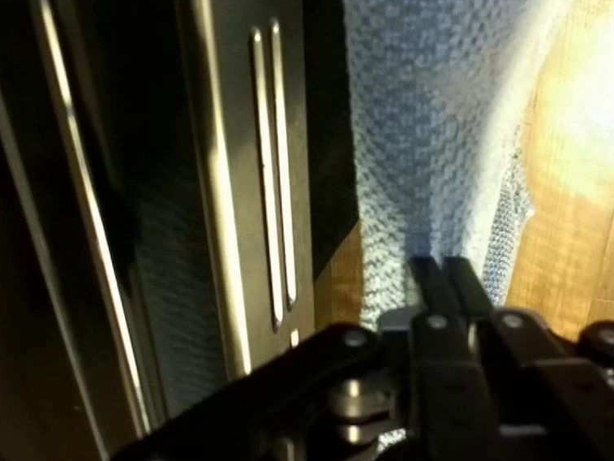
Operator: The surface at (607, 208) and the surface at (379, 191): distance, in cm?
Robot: About 91.6 cm.
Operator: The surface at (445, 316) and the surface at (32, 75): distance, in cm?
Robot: About 9.5 cm.
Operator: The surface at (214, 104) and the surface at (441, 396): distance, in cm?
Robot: About 10.0 cm.
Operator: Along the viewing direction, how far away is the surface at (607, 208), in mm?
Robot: About 959 mm.
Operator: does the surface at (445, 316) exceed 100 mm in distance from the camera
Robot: Yes.
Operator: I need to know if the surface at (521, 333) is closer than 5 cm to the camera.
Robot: No.
